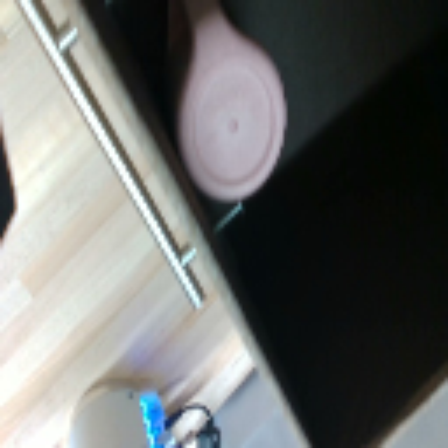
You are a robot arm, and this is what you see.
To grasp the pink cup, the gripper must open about 6.8 centimeters.
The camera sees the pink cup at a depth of 27.3 centimeters.
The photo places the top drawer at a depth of 36.2 centimeters.
